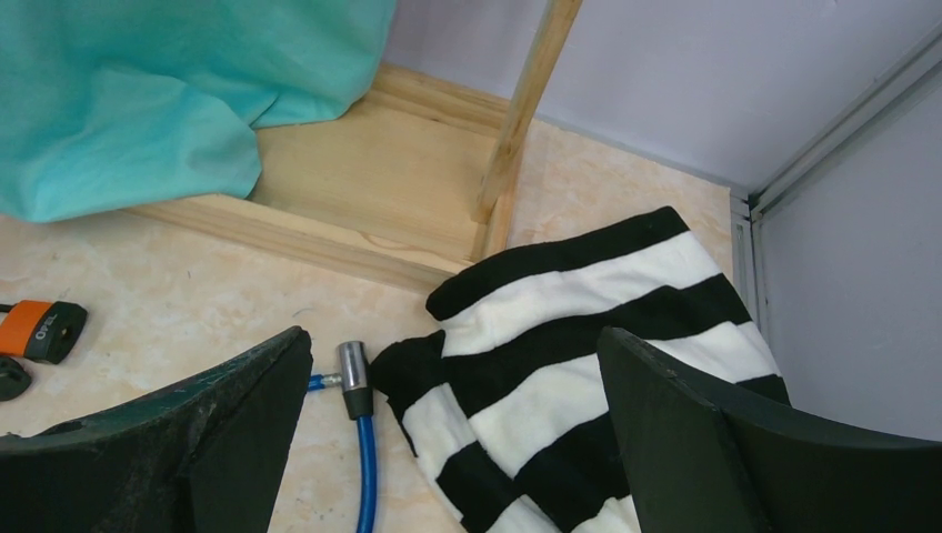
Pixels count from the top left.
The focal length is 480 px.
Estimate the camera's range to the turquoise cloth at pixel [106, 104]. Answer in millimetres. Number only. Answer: 403
